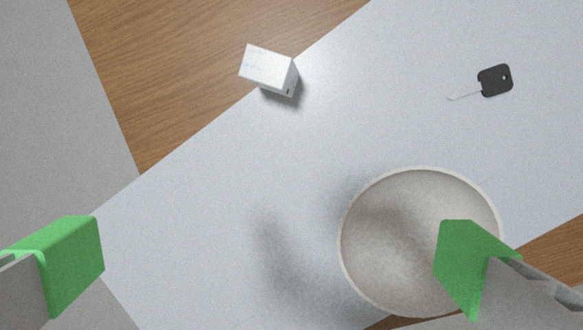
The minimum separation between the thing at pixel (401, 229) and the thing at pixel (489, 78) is 6.6 centimeters.
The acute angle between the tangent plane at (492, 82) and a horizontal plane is 0 deg.
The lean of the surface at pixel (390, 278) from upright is 45 deg.
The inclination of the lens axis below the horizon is 79 deg.
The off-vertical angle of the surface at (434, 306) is 14 deg.
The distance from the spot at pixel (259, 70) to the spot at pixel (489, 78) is 19.1 centimeters.
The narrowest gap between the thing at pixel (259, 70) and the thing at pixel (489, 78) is 12.9 centimeters.
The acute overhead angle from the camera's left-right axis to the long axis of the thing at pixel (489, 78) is 19 deg.
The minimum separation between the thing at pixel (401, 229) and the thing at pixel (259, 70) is 9.5 centimeters.
